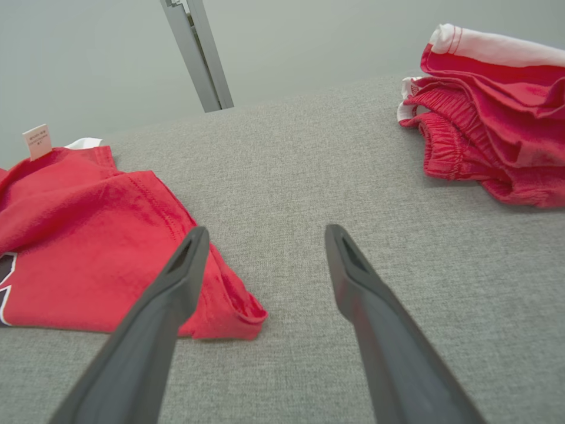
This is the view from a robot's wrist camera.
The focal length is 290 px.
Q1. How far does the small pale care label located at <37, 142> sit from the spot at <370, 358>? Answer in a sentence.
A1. I'd say 13.7in.

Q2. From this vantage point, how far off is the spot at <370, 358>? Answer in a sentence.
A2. The spot at <370, 358> sits about 2.8in away.

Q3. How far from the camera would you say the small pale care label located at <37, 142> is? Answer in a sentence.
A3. I'd say 10.5in.

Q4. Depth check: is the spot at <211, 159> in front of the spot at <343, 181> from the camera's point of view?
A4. no

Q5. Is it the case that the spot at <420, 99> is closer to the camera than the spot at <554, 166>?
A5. no

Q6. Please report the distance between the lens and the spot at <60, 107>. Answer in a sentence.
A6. It's roughly 27.0in from the lens.

